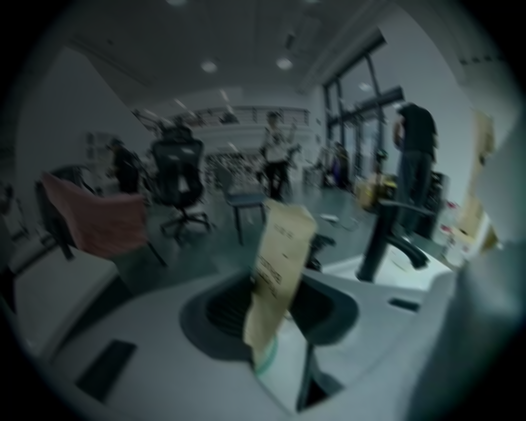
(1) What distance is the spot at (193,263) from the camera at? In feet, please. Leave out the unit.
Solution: 2.9
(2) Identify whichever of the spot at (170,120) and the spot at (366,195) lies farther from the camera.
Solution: spot at (170,120)
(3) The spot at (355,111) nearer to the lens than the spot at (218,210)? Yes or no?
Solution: No
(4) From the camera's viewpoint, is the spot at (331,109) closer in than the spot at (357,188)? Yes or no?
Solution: No
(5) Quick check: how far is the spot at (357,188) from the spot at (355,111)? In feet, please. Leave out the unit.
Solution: 8.1
